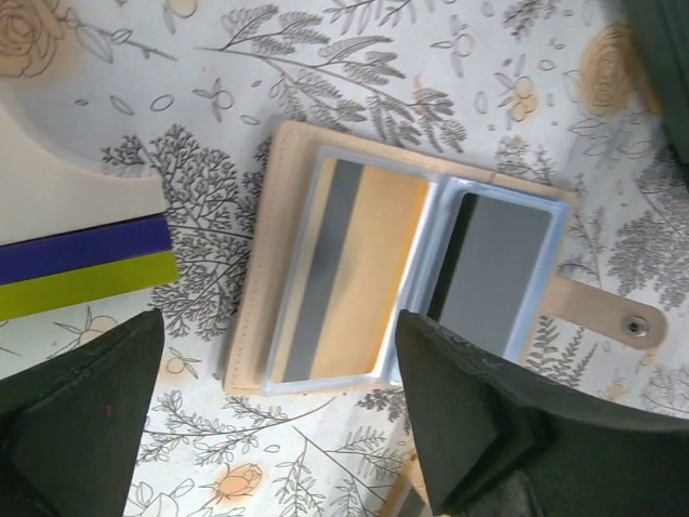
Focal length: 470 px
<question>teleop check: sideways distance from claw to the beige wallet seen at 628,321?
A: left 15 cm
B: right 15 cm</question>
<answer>B</answer>
